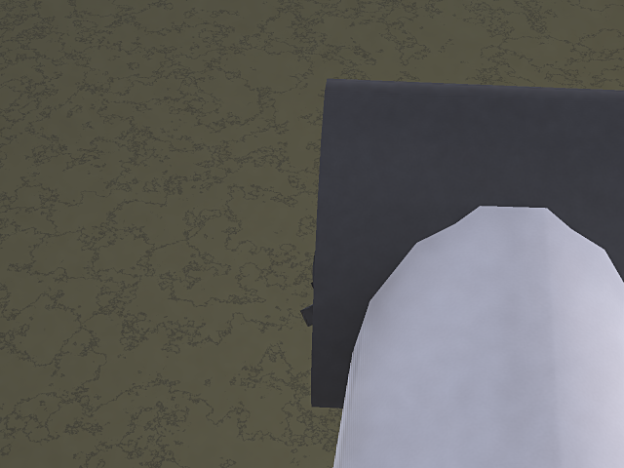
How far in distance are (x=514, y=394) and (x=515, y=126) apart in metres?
0.10

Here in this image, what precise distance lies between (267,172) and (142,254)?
306 mm

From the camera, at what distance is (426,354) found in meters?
0.26

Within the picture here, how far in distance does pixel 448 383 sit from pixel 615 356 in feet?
0.15

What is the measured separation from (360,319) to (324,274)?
0.02 m

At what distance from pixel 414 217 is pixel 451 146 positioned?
25mm

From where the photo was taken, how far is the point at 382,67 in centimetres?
228.7

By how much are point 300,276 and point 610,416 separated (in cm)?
158.2

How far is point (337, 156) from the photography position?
1.027 ft

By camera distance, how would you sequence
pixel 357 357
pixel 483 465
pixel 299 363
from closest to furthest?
pixel 483 465 → pixel 357 357 → pixel 299 363

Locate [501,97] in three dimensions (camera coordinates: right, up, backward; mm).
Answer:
(58, 41, -332)

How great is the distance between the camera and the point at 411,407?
0.821 feet

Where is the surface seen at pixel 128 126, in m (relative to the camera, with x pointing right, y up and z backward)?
(-0.359, 0.210, -2.128)

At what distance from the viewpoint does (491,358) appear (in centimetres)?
25.4

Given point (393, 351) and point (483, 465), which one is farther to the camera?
point (393, 351)

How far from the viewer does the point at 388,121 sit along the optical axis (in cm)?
32.2

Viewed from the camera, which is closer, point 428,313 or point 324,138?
point 428,313

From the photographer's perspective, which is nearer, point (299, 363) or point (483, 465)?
point (483, 465)

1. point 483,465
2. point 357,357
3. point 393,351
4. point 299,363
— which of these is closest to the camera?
point 483,465

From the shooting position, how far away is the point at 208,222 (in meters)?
1.92

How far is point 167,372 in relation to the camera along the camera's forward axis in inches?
65.71

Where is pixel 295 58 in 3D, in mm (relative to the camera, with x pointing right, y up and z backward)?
(-34, 373, -2311)

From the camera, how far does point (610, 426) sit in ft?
0.80
